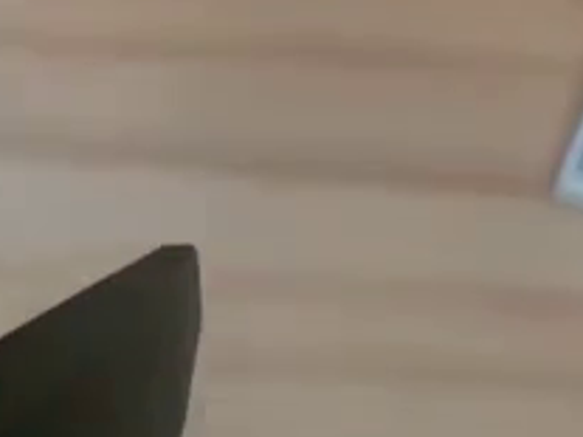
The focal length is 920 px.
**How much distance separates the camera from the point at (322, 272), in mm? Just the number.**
234

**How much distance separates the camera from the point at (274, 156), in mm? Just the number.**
229

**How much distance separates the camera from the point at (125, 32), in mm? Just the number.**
226

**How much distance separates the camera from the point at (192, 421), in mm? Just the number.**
245

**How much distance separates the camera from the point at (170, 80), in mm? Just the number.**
227

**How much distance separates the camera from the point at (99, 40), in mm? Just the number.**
227

